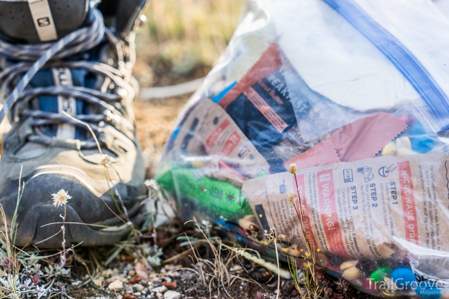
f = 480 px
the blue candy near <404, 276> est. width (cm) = 1.4
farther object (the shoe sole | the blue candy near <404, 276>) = shoe sole
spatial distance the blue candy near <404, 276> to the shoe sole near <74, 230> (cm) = 19.8
